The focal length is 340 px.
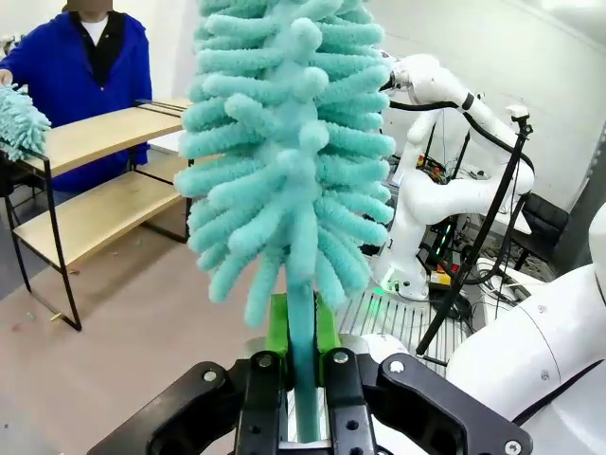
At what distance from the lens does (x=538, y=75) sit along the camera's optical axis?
2652 millimetres

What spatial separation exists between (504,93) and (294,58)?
3.72 meters

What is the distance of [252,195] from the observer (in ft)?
0.31

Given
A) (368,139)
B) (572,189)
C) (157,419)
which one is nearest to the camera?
(157,419)

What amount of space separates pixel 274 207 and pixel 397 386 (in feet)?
0.21

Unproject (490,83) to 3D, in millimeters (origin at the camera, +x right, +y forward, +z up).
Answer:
(1891, 2895, 1502)

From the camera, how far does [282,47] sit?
0.09m

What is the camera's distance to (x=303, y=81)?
8.7cm

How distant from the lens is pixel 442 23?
2.78m

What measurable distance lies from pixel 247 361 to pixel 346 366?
0.03 m

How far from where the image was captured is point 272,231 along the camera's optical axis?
0.09m

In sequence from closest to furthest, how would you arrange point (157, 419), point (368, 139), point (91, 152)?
point (157, 419) → point (368, 139) → point (91, 152)

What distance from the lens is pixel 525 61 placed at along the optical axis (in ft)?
8.66

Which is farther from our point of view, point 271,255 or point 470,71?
point 470,71

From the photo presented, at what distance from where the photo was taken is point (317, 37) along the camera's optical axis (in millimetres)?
85

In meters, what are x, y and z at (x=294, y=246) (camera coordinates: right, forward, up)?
(-0.003, 0.099, -0.004)

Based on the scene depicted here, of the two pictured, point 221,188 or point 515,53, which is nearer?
point 221,188

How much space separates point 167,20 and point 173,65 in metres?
0.37

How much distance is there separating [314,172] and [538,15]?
3.91 meters

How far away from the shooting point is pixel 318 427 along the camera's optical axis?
125 mm

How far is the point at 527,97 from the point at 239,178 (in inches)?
149.89

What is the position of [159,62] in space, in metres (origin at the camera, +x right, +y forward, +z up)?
(-1.078, 2.195, 1.272)
